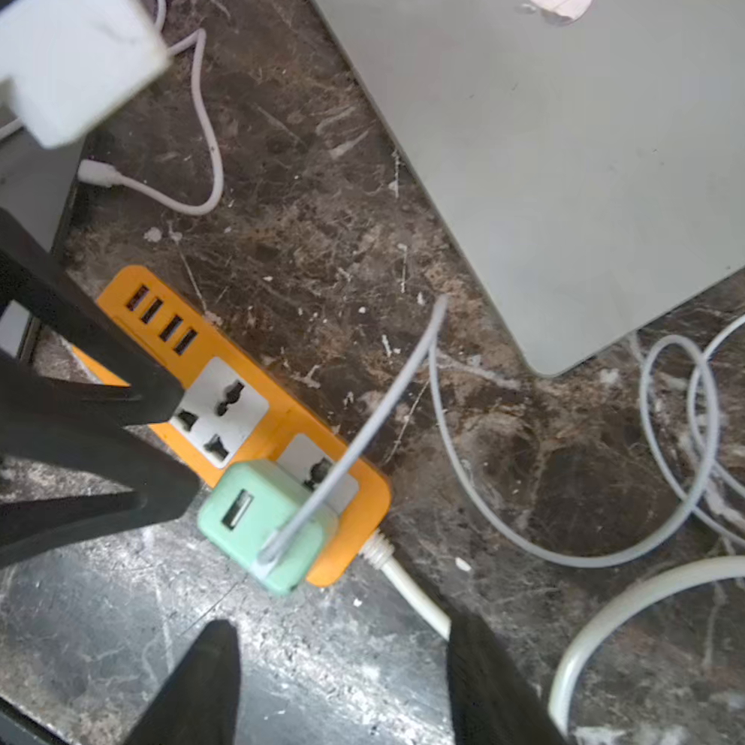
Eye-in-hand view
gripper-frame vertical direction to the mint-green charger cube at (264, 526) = down
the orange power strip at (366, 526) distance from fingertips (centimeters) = 11
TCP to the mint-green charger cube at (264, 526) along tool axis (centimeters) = 6
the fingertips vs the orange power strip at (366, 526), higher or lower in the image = lower
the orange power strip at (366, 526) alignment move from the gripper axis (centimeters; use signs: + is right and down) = 1, 6
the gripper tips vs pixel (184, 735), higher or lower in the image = higher
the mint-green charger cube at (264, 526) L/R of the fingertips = left
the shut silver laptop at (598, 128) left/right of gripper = right
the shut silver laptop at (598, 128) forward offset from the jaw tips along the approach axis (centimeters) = 20
